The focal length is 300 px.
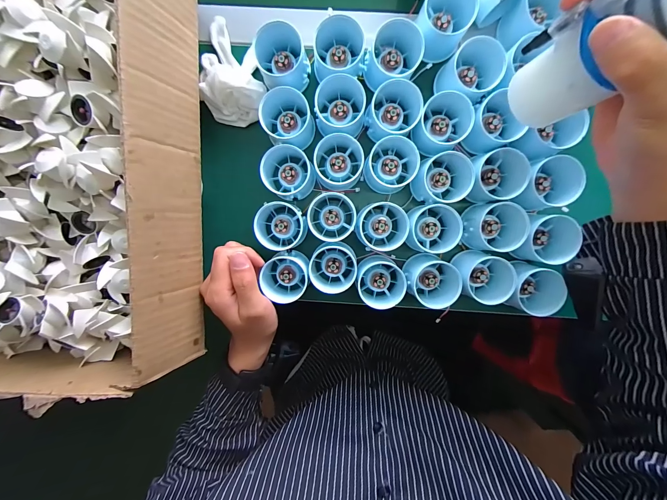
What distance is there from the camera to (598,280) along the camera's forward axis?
27.1cm

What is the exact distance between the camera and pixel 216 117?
1.114ft

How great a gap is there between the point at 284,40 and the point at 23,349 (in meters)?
0.450

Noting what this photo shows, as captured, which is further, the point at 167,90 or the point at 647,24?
the point at 167,90

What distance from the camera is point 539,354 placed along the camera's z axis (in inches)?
29.02

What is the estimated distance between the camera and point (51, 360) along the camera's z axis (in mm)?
319

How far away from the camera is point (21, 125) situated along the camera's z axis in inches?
9.72

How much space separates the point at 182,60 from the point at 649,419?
532 millimetres

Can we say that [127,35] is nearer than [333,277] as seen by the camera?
Yes

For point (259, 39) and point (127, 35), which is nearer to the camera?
point (127, 35)

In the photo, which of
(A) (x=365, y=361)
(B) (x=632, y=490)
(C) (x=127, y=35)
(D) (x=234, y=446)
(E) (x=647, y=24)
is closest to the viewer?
(E) (x=647, y=24)

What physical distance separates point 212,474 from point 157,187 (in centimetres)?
34.5

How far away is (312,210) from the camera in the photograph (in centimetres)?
35.5

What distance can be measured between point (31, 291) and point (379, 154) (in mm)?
379

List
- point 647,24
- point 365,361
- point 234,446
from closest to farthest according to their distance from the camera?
point 647,24 → point 234,446 → point 365,361

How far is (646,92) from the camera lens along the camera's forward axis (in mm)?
167

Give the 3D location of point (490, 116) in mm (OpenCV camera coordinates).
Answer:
(168, -142, 318)

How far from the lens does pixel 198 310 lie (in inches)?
12.48

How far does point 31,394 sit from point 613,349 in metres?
0.556

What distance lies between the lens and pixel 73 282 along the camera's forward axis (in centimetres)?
28.7

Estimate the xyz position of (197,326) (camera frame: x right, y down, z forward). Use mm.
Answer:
(-148, 84, 320)

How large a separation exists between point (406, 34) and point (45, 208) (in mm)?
397

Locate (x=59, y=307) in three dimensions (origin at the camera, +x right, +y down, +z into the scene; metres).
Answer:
(-0.259, 0.055, 0.274)
